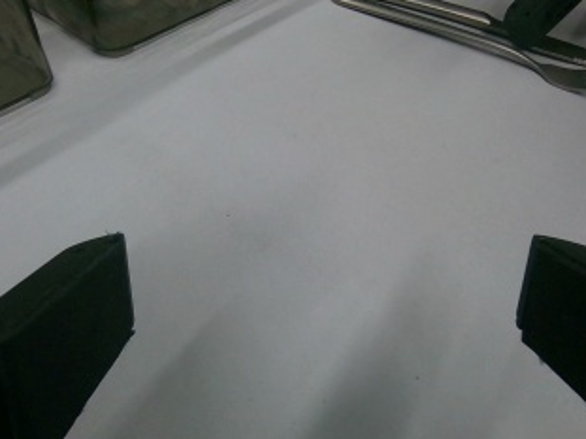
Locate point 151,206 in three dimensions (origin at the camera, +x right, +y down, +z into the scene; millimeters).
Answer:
(-50, -5, 145)

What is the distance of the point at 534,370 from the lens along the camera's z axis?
0.130 meters

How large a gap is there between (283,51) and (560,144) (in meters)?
0.148

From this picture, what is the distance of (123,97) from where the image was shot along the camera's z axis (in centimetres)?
17.5

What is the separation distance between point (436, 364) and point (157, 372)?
0.273ft

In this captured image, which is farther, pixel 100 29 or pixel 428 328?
pixel 100 29

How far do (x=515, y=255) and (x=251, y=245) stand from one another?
0.333 ft

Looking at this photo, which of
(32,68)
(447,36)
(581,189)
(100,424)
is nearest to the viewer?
(100,424)

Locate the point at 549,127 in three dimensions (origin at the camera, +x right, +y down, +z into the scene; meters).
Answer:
(0.132, -0.048, 0.212)

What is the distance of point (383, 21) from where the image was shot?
250 mm

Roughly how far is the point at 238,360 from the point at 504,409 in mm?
80

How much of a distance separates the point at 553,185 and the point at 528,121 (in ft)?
0.145

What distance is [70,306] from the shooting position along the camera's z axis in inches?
2.61

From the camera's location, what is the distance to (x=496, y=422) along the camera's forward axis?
11.9 cm

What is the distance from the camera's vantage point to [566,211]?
176mm

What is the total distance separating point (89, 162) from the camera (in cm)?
15.2

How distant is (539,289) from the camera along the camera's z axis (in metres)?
0.077

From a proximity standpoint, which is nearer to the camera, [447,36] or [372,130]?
[372,130]

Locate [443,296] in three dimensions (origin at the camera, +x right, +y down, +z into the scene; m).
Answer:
(0.052, 0.027, 0.142)

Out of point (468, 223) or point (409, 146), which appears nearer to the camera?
point (468, 223)

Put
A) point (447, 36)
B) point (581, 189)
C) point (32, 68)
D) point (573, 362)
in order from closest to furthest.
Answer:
point (573, 362) → point (32, 68) → point (581, 189) → point (447, 36)

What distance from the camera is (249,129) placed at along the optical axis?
0.578 feet

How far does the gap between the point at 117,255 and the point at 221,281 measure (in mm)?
55
